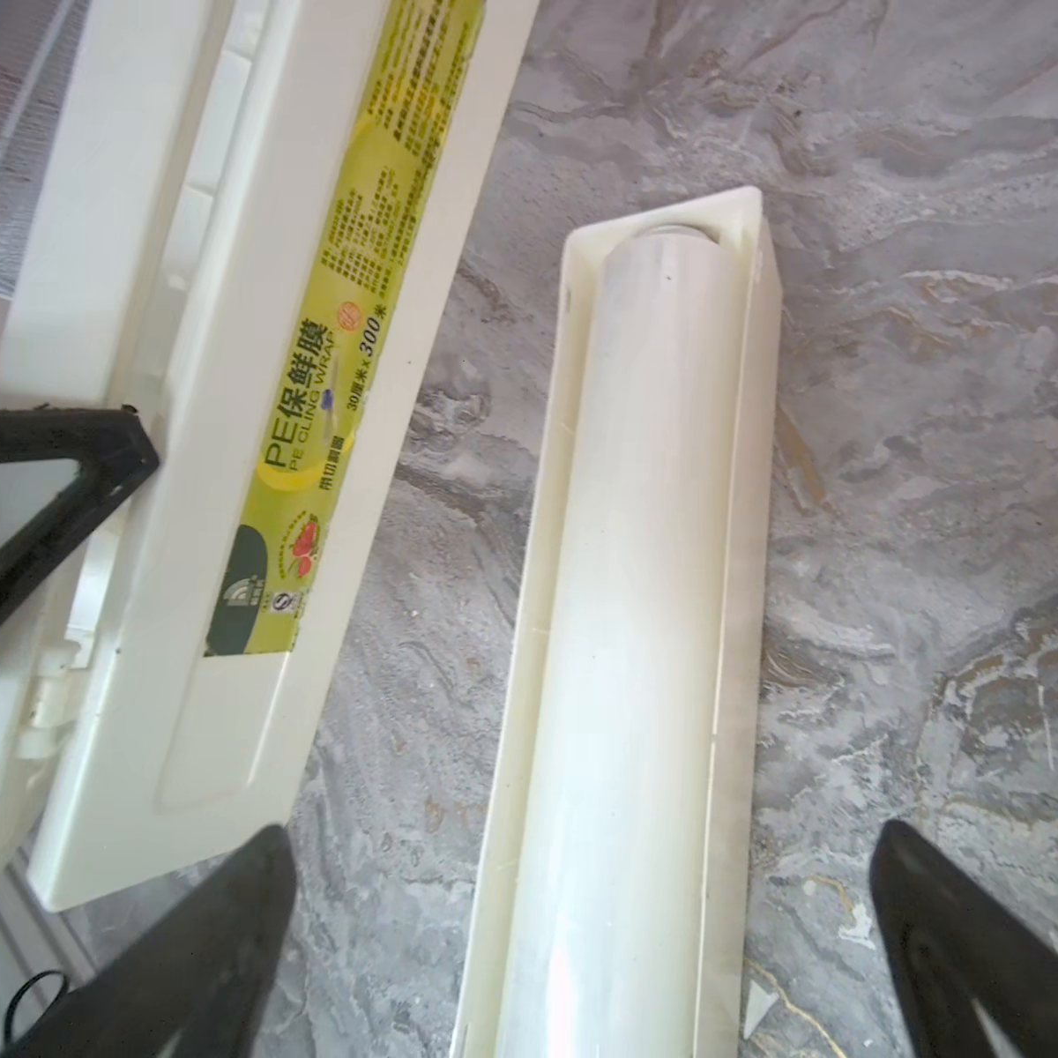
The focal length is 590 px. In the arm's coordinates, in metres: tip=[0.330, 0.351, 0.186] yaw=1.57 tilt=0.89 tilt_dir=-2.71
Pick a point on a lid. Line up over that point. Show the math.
Lid: pixel (343, 302)
Where the gripper would land: (785, 785)
Error right in the picture ~ -0.075 m
Error up in the picture ~ 0.121 m
Picture right, in the arm's axes = (cos(yaw), sin(yaw)) = (cos(1.57), sin(1.57)) = (0.001, 1.000)
Picture up, in the arm's axes = (-sin(yaw), cos(yaw)) = (-1.000, 0.001)
Move = error right * picture right + error up * picture up = -0.075 * (0.001, 1.000) + 0.121 * (-1.000, 0.001) = (-0.121, -0.075) m
Goal = tip + move = (0.330, 0.351) + (-0.121, -0.075) = (0.209, 0.276) m
Distance to move = sqrt((-0.121)**2 + (-0.075)**2) = 0.142 m
Lined up to begin with (within 0.02 m)? 0.142 >= 0.02, so no
